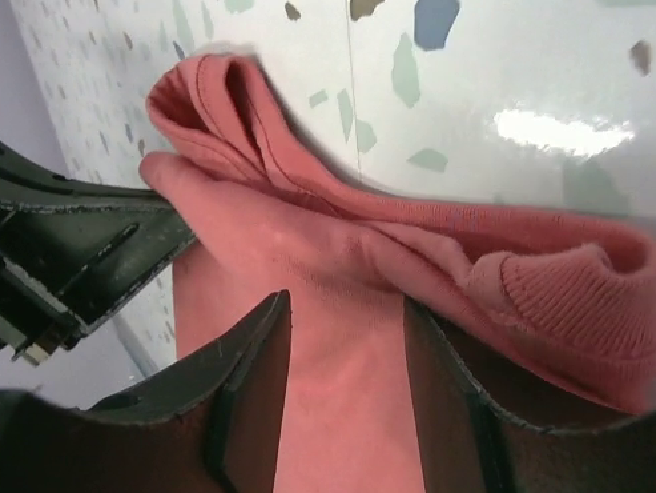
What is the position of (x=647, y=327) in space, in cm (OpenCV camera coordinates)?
(5.6, 1.4, 8.9)

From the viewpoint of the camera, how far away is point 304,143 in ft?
0.584

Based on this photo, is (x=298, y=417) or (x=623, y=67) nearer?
(x=623, y=67)

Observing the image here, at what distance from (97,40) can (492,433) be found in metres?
0.363

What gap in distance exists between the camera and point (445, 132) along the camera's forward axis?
0.406 feet

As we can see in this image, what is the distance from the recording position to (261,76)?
0.181 m

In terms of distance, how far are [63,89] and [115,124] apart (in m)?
0.166

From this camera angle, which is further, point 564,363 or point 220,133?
point 220,133

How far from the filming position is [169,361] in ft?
1.832

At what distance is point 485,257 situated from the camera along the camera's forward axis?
110 millimetres

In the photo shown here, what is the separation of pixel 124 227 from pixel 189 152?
55 millimetres

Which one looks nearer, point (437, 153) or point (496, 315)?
point (496, 315)

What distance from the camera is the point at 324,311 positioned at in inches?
6.71

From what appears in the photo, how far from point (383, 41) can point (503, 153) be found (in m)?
0.043

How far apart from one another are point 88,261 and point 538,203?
0.211 meters

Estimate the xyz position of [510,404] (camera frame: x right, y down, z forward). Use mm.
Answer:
(25, 21, 70)

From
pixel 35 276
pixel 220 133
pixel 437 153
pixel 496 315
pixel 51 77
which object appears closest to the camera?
pixel 496 315

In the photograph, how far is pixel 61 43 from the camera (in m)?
0.433

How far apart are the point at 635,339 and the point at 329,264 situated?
0.084 metres

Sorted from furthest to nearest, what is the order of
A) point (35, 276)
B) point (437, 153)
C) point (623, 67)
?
point (35, 276)
point (437, 153)
point (623, 67)

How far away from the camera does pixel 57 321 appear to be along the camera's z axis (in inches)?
9.75

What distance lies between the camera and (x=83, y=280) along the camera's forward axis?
0.824ft

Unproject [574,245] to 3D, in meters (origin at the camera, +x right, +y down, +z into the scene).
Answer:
(0.049, 0.000, 0.101)
